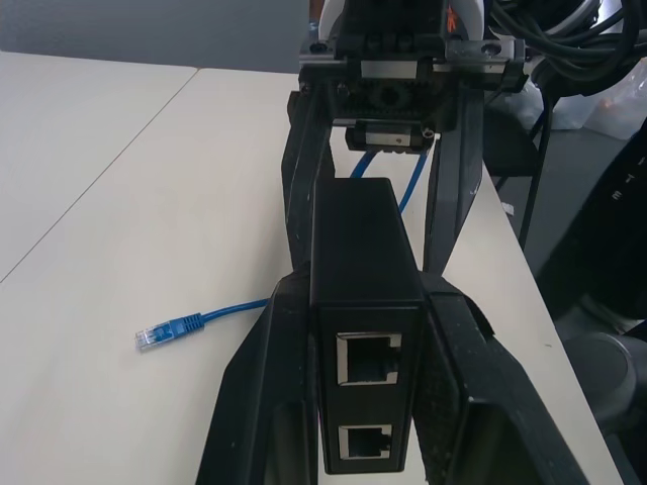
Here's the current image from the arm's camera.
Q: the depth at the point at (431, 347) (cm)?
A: Roughly 6.8 cm.
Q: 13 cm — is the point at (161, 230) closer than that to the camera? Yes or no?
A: no
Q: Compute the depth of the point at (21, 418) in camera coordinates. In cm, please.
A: 20.5 cm.
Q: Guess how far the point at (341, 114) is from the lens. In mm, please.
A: Estimated at 151 mm.
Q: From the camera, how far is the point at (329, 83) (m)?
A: 0.142 m.
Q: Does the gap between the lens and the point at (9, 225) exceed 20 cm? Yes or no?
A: yes
